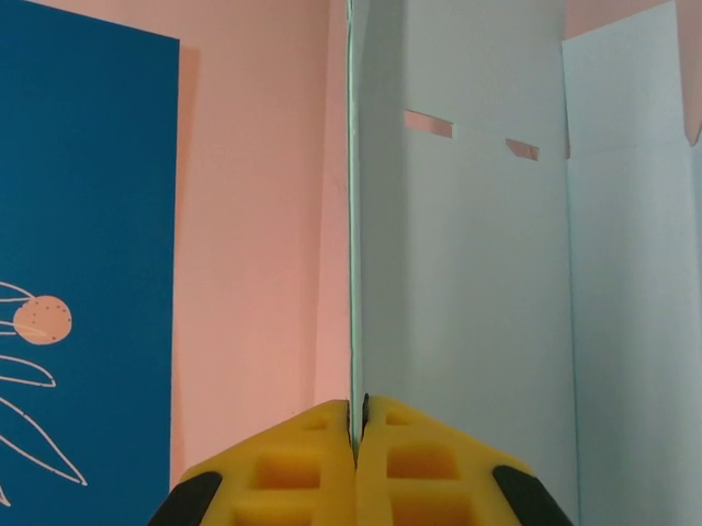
**Question:** Estimate depth: point column 6, row 419.
**Answer:** About 30.7 centimetres.

**Question:** How far does point column 251, row 72 lie from the point of view of this shot?
**Answer:** About 38.3 centimetres.

**Question:** Which of point column 121, row 410 and point column 308, row 355 is at the front, depth-wise?
**Answer:** Point column 121, row 410.

**Question:** How far back from point column 70, row 25 is point column 296, row 144 along the optical axis?
**Answer:** About 8.8 centimetres.

**Question:** Measure the straight-line distance from point column 6, row 419 to point column 296, row 144.
**Answer:** About 31.4 centimetres.

